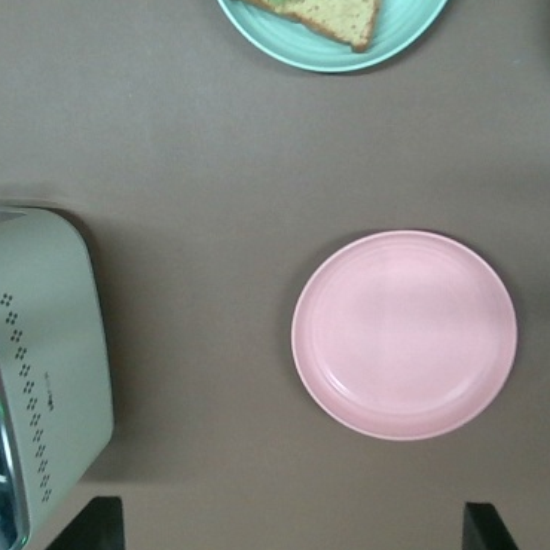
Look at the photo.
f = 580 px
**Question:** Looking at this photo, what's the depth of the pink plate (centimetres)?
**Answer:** 53.0

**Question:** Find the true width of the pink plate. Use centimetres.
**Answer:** 20.0

